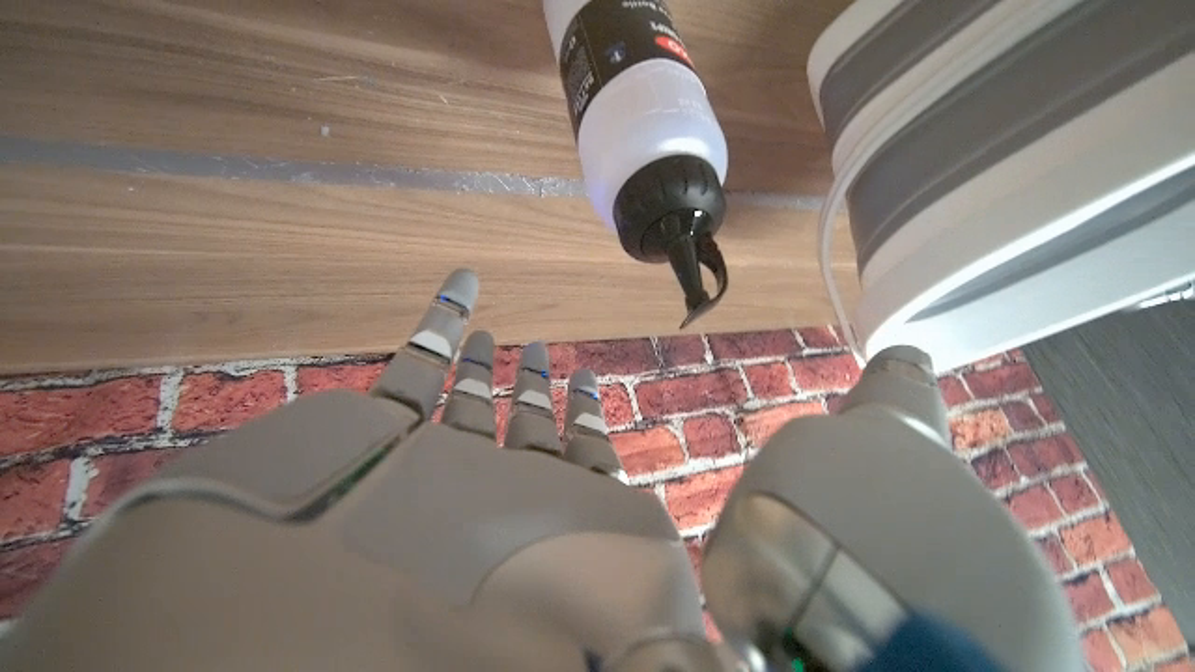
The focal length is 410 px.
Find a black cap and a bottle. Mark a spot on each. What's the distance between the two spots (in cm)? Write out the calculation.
Black cap: pixel (669, 204), depth: about 15.3 cm
Bottle: pixel (645, 124), depth: about 15.5 cm
Difference across the image: about 3.0 cm
Depth difference = 15.5 - 15.3 = 0.2 cm
Straight-line distance = sqrt(difference across the image^2 + depth difference^2) = sqrt(3.0^2 + 0.2^2) = 3.0 cm
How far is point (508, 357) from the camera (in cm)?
55.1
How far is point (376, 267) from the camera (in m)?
0.38
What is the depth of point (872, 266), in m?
0.23
